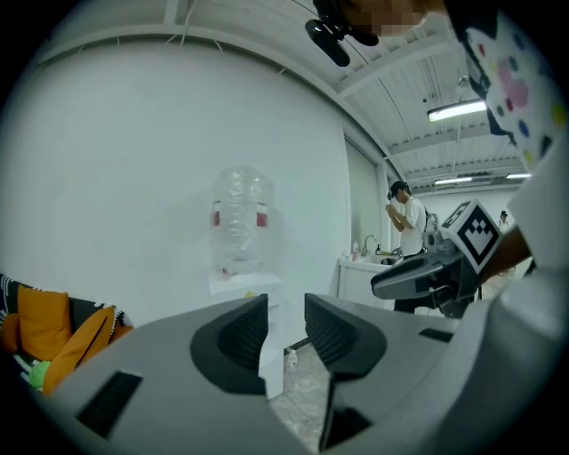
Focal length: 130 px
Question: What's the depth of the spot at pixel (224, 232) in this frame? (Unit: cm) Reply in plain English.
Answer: Its depth is about 48.0 cm.

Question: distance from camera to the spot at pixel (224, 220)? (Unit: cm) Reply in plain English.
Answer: 48.4 cm.

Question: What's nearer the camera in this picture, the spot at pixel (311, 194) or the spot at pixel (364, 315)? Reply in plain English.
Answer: The spot at pixel (364, 315) sits closer.

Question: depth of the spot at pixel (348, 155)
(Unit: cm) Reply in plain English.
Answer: Around 186.4 cm.

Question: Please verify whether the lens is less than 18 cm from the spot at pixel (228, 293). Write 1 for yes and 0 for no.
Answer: 0

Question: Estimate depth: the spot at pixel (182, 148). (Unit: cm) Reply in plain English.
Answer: Looks like 56.9 cm.

